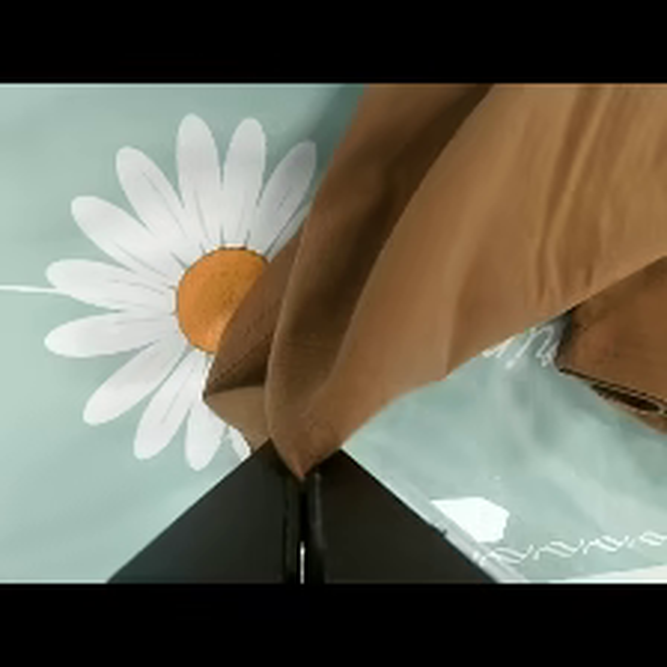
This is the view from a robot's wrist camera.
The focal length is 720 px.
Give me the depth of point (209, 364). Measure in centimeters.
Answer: 24.6 cm
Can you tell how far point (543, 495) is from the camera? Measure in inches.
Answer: 13.5 in
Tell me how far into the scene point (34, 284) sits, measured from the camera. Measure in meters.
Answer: 0.215 m
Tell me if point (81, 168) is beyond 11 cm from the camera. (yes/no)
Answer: yes
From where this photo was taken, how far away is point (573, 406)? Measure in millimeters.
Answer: 333 mm
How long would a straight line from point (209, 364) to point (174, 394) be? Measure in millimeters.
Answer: 16 mm
